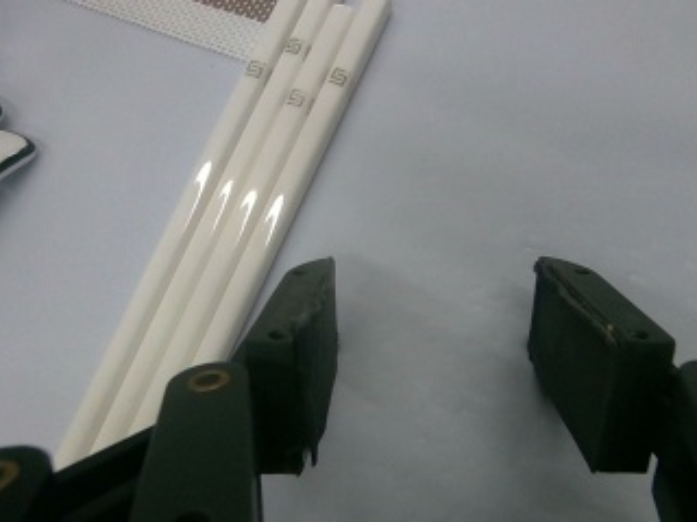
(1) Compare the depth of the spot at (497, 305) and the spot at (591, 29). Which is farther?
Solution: the spot at (591, 29)
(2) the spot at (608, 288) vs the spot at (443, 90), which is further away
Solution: the spot at (443, 90)
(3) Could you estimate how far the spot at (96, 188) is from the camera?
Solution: 13.1 cm
